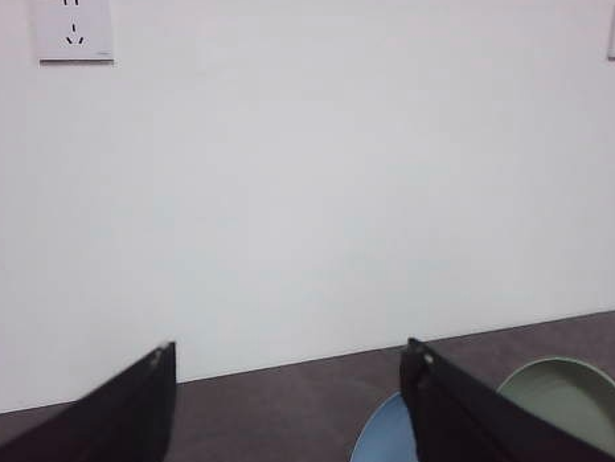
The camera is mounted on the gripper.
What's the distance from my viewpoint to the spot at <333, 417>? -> Around 82.9 cm.
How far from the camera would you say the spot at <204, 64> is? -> Roughly 77.4 cm.
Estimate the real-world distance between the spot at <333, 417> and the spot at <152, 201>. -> Roughly 38.7 cm.
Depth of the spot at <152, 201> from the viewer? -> It's about 80.7 cm away.
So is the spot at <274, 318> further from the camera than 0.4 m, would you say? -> yes
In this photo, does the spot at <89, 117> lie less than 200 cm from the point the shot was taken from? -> yes
